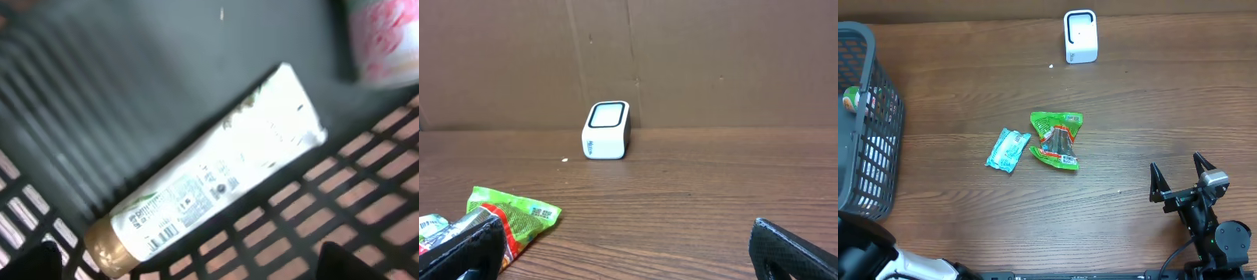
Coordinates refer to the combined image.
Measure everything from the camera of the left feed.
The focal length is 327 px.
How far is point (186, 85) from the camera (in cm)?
26.5
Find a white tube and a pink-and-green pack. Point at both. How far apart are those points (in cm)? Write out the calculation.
White tube: at (207, 167), depth ~ 24.7 cm
Pink-and-green pack: at (408, 17), depth ~ 20.4 cm
Offset in the image plane ~ 15.8 cm
Depth offset = 24.7 - 20.4 = 4.3 cm
Distance = sqrt(offset in the image plane**2 + depth offset**2) = sqrt(15.8**2 + 4.3**2) = 16.4 cm
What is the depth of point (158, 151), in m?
0.274
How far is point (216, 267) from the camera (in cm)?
24.6
